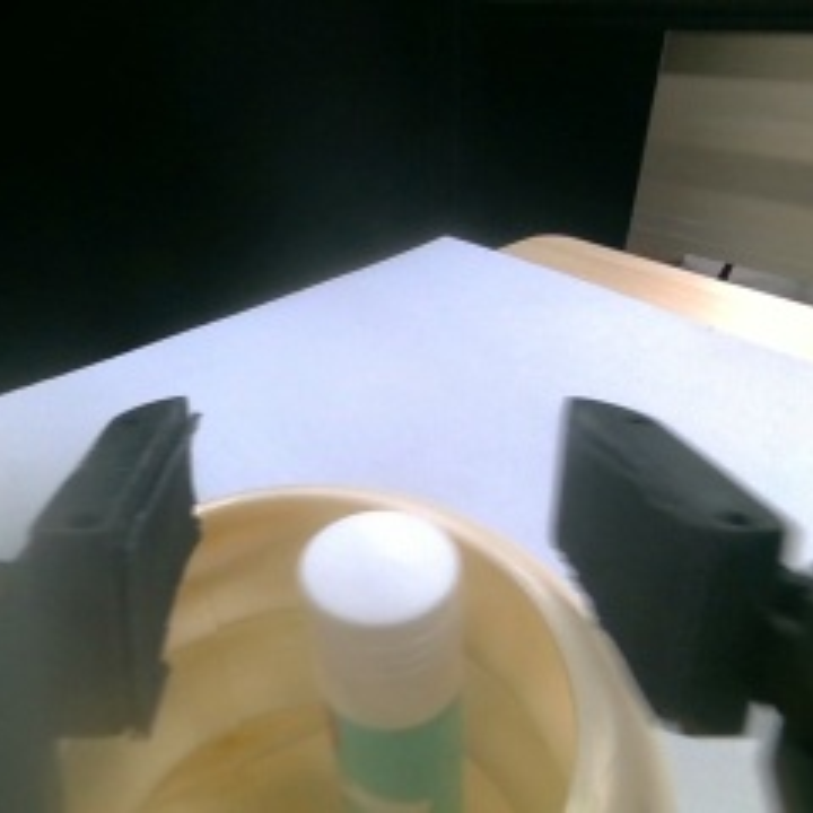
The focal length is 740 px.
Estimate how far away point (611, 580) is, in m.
0.089
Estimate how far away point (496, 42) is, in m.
1.245
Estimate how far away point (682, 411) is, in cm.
30.7
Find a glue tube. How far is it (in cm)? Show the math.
Location: (377, 574)
Opposite edges: (319, 665), (462, 660)
Size in the image = sqrt((462 - 319)^2 + (665 - 660)^2) = 143 px
Physical size ≈ 2.2 cm
Distance = focal length * physical size / size in the image = 740 * 2.2 / 143 = 11.4 cm
